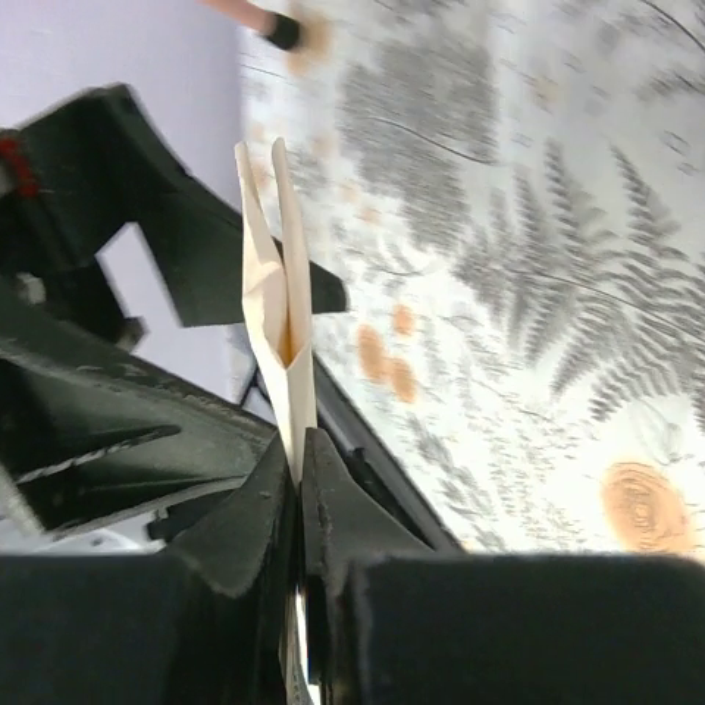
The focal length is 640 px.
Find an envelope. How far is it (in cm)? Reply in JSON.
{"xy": [275, 272], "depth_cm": 13.7}
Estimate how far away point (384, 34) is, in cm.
32.6
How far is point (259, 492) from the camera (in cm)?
10.0
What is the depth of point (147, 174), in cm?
23.4
